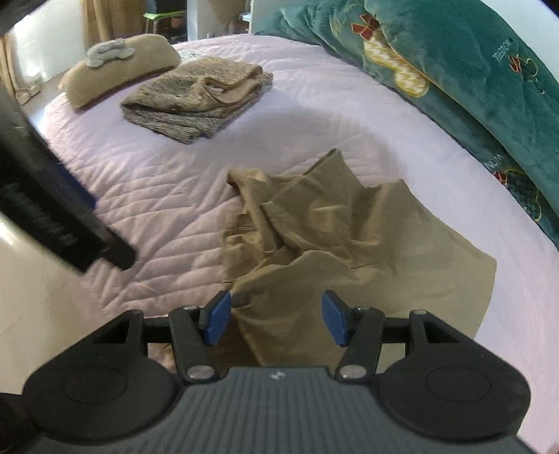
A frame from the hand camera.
- Quick one: pixel (259,67) nearer the lens than pixel (217,178)?
= no
- Distance of pixel (137,126) from the lens (metres)?
= 0.349
- Hey, which is nearer the camera, pixel (404,171) or pixel (181,247)?
= pixel (181,247)
- is pixel (486,134) further away than 0.2 m from cam
= yes
- What's the camera depth reading for pixel (199,69) (metres)?
= 0.396
- What distance is there between pixel (199,69) and pixel (181,247) (metres)?
= 0.350
